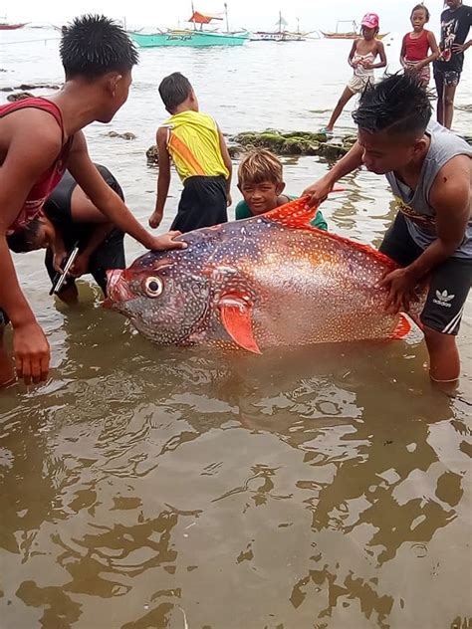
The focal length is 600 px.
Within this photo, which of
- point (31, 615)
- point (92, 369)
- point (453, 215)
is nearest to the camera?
point (31, 615)

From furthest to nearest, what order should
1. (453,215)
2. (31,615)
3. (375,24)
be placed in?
(375,24)
(453,215)
(31,615)

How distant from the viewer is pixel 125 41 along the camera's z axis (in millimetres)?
2975

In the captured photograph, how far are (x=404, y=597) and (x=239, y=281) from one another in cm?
196

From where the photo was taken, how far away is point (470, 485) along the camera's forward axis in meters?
2.66

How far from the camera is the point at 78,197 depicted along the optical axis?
4211mm

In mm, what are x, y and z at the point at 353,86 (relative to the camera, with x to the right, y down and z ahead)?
(2076, -4054, 10703)

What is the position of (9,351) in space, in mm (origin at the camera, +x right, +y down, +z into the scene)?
(-1458, 240, 3883)

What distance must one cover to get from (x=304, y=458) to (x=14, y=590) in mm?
1348

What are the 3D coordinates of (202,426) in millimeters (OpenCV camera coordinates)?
(-170, 572, 3078)

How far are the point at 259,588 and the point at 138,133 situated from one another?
1063 centimetres

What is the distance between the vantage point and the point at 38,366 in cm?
272

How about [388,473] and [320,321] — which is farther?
[320,321]

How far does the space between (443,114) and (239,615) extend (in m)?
9.52

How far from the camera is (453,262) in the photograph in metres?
3.29

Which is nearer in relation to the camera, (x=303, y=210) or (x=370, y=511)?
(x=370, y=511)

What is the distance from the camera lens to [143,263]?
3.64 metres

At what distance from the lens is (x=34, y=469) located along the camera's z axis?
2738 mm

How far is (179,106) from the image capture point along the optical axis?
5.32 meters

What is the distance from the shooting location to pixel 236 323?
11.4 ft

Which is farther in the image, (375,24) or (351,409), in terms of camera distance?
(375,24)

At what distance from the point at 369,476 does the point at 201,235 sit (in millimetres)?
1738

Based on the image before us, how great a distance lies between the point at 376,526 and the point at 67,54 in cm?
255
